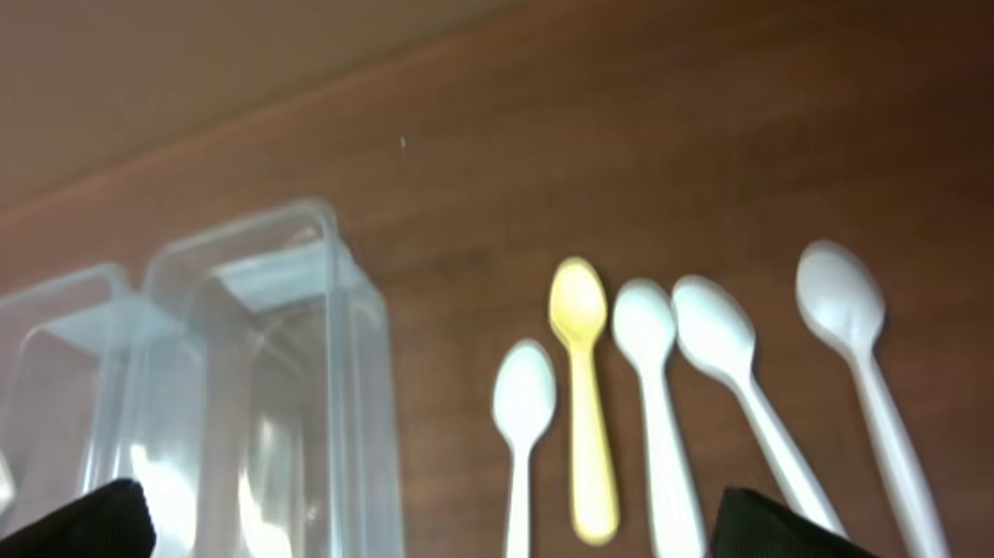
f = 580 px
Would the gripper have to move left or right to meet the white plastic spoon at (x=641, y=320)? -> Right
if the hand moves 500 mm straight ahead, does it still fall short of the white plastic spoon at (x=641, y=320)
Yes or no? -> No
